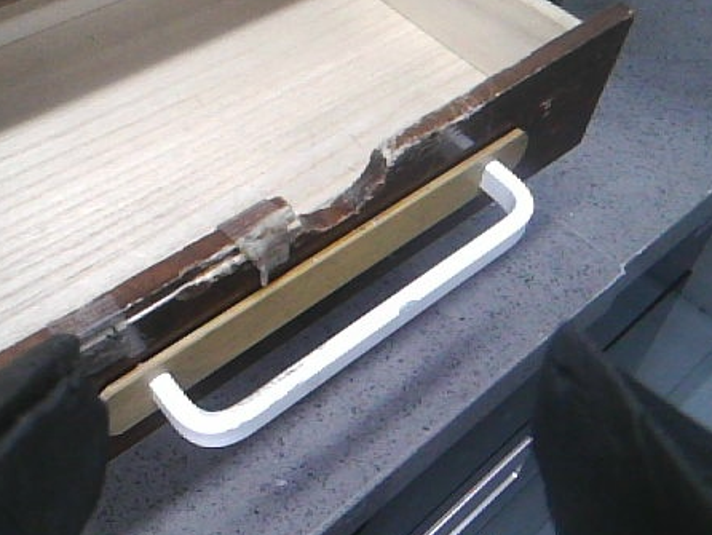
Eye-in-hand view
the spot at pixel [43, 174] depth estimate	34.6 centimeters
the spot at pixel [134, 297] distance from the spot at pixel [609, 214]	35.4 centimeters
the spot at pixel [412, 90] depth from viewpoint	39.1 centimeters
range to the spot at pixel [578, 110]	35.4 centimeters
